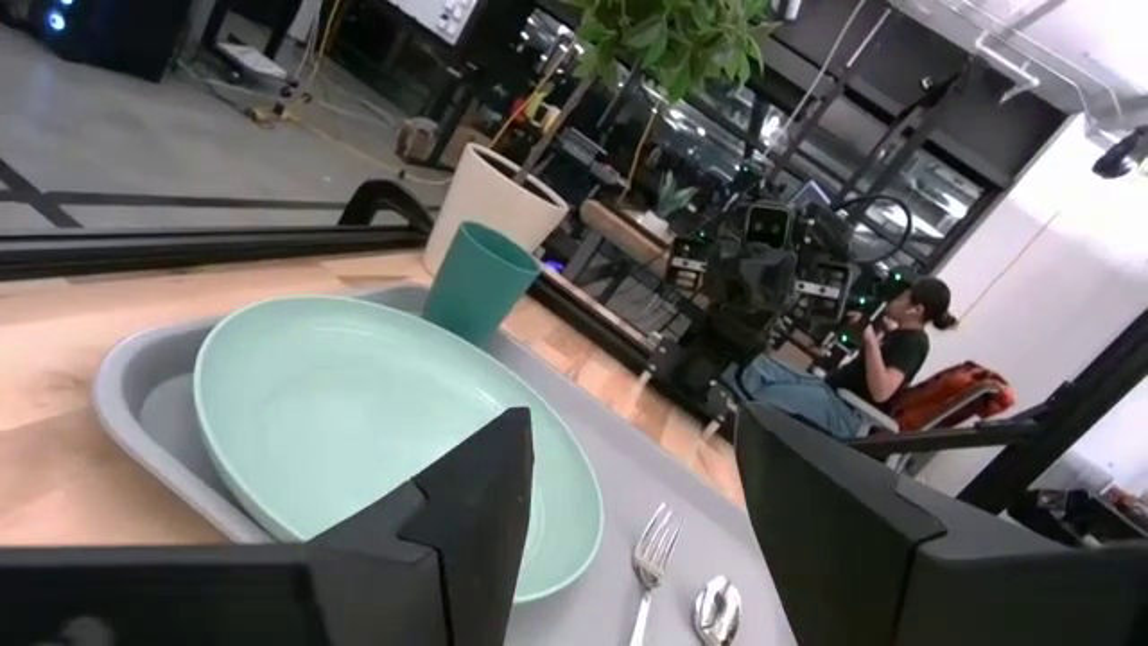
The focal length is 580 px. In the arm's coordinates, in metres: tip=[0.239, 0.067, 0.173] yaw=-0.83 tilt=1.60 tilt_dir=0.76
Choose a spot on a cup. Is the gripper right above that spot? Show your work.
Cup: pixel (488, 271)
Where the gripper would land: below the image
Error right in the image ~ -0.042 m
Error up in the image ~ 0.360 m
Image right, in the arm's axes = (cos(yaw), sin(yaw)) = (cos(-0.83), sin(-0.83)) = (0.675, -0.738)
Image up, in the arm's axes = (-sin(yaw), cos(yaw)) = (0.738, 0.675)
Move = error right * image right + error up * image up = -0.042 * (0.675, -0.738) + 0.360 * (0.738, 0.675) = (0.237, 0.274) m
Target = tip + move = (0.239, 0.067) + (0.237, 0.274) = (0.476, 0.341) m
Distance to move = sqrt(0.237**2 + 0.274**2) = 0.362 m
Lined up (within 0.02 m)? 0.362 >= 0.02, so no
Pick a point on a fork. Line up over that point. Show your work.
Fork: pixel (659, 535)
Where the gripper would land: below the image
Error right in the image ~ 0.180 m
Error up in the image ~ 0.289 m
Image right, in the arm's axes = (cos(yaw), sin(yaw)) = (cos(-0.83), sin(-0.83)) = (0.675, -0.738)
Image up, in the arm's axes = (-sin(yaw), cos(yaw)) = (0.738, 0.675)
Move = error right * image right + error up * image up = 0.180 * (0.675, -0.738) + 0.289 * (0.738, 0.675) = (0.335, 0.062) m
Target = tip + move = (0.239, 0.067) + (0.335, 0.062) = (0.574, 0.129) m
Distance to move = sqrt(0.335**2 + 0.062**2) = 0.341 m
Lined up already (within 0.02 m)? 0.341 >= 0.02, so no
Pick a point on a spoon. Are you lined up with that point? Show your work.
Spoon: pixel (720, 600)
Where the gripper would land: below the image
Error right in the image ~ 0.222 m
Error up in the image ~ 0.238 m
Image right, in the arm's axes = (cos(yaw), sin(yaw)) = (cos(-0.83), sin(-0.83)) = (0.675, -0.738)
Image up, in the arm's axes = (-sin(yaw), cos(yaw)) = (0.738, 0.675)
Move = error right * image right + error up * image up = 0.222 * (0.675, -0.738) + 0.238 * (0.738, 0.675) = (0.325, -0.003) m
Target = tip + move = (0.239, 0.067) + (0.325, -0.003) = (0.564, 0.064) m
Distance to move = sqrt(0.325**2 + (-0.003)**2) = 0.325 m
Lined up (within 0.02 m)? 0.325 >= 0.02, so no
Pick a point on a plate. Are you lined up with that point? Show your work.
Plate: pixel (345, 392)
Where the gripper would land: below the image
Error right in the image ~ -0.078 m
Error up in the image ~ 0.249 m
Image right, in the arm's axes = (cos(yaw), sin(yaw)) = (cos(-0.83), sin(-0.83)) = (0.675, -0.738)
Image up, in the arm's axes = (-sin(yaw), cos(yaw)) = (0.738, 0.675)
Move = error right * image right + error up * image up = -0.078 * (0.675, -0.738) + 0.249 * (0.738, 0.675) = (0.131, 0.226) m
Target = tip + move = (0.239, 0.067) + (0.131, 0.226) = (0.370, 0.293) m
Distance to move = sqrt(0.131**2 + 0.226**2) = 0.261 m
Lined up (within 0.02 m)? 0.261 >= 0.02, so no
